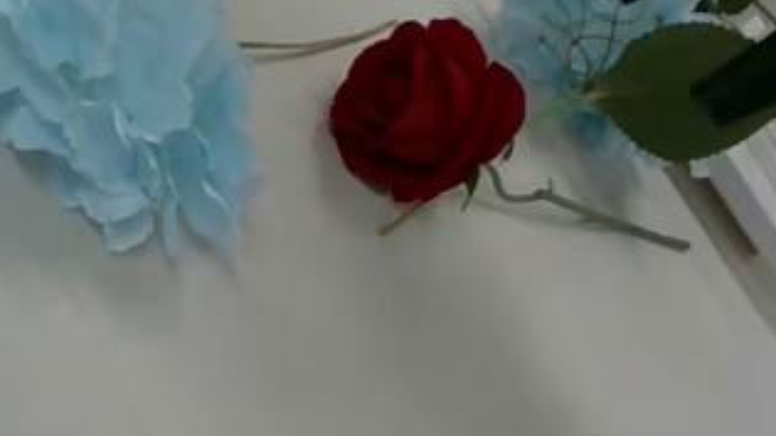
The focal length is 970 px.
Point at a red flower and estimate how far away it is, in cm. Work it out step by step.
Location: (422, 102)
Endpoints: (356, 175), (484, 53)
Size in pixels = √((484 - 356)² + (175 - 53)²) = 177 px
Actual size ≈ 8.6 cm
Distance = focal length · actual size / size in pixels = 970 · 8.6 / 177 = 47.1 cm
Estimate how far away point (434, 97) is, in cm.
44.7
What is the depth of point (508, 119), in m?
0.47
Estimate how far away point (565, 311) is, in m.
0.53
